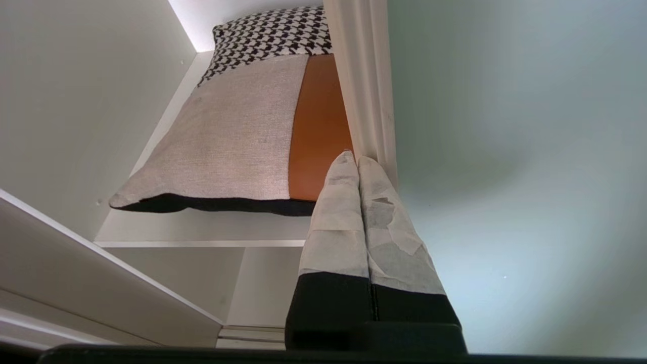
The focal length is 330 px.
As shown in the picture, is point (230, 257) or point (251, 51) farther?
point (230, 257)

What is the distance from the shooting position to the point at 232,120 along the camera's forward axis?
377 millimetres

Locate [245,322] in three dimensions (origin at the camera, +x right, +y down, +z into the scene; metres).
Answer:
(-0.212, 0.366, 0.861)

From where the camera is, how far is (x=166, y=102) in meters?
0.649

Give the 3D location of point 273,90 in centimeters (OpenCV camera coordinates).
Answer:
(-6.2, -11.2, 39.2)

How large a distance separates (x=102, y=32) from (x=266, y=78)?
319 millimetres

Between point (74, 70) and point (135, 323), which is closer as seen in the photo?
point (74, 70)

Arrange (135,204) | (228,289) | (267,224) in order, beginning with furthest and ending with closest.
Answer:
(228,289)
(267,224)
(135,204)

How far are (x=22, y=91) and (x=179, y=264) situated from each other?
1.343 feet

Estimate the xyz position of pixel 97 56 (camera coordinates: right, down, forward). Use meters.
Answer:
(-0.355, -0.198, 0.503)

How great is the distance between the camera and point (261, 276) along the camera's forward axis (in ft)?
3.047

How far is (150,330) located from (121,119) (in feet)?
1.306

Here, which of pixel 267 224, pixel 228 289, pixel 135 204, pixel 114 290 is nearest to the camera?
pixel 135 204

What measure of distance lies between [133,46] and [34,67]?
0.606 feet

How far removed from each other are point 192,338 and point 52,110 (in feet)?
1.829

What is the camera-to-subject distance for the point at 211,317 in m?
0.822

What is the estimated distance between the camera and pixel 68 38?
0.457 meters

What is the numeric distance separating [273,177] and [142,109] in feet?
1.263

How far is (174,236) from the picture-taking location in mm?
472

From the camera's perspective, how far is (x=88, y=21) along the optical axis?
488 millimetres

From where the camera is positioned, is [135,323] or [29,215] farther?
[135,323]

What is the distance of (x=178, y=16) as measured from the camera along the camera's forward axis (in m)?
0.694

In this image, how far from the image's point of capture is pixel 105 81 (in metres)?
0.516
